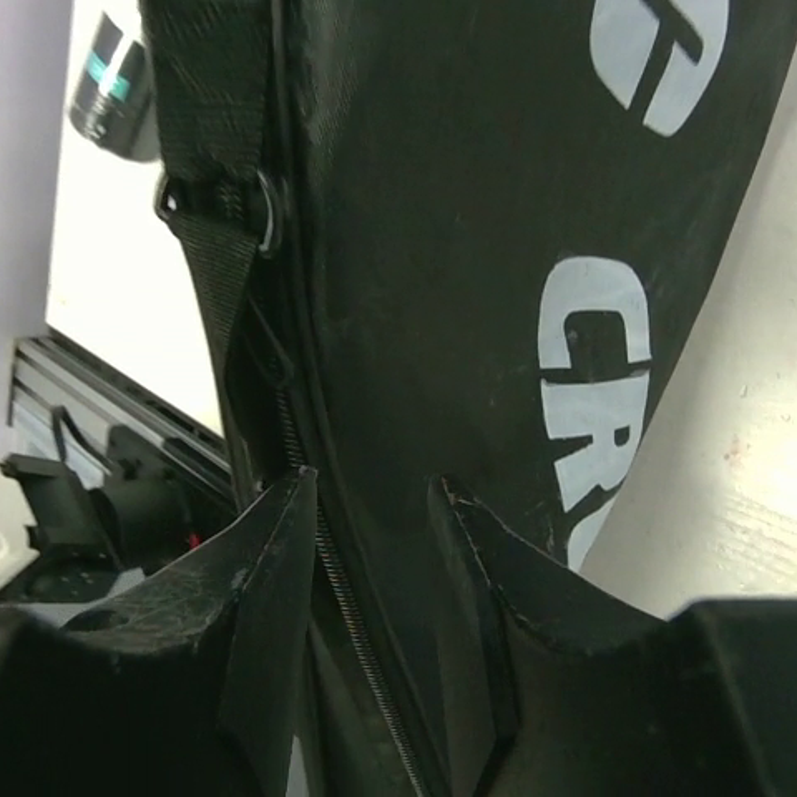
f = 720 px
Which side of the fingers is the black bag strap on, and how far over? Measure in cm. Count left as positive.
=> +2.5
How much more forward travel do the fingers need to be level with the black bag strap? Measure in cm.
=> 3.8
